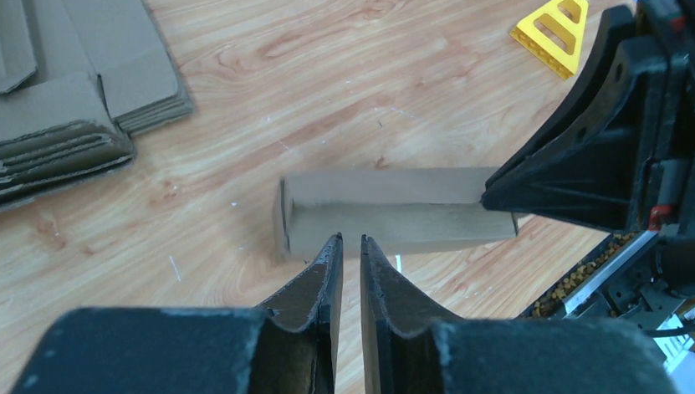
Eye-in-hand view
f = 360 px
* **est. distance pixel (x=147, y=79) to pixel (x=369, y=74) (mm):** 211
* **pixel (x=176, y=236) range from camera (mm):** 305
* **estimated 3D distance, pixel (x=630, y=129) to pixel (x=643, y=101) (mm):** 18
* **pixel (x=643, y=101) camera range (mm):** 141
